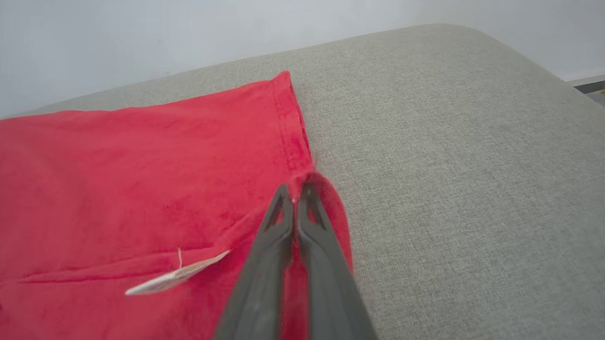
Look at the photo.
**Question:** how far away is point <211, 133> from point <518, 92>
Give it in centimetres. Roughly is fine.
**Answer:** 29 cm

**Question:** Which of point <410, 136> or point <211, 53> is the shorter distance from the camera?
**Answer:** point <410, 136>

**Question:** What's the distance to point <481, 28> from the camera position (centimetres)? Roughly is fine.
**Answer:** 55 cm

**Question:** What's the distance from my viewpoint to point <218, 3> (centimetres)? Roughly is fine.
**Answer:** 46 cm

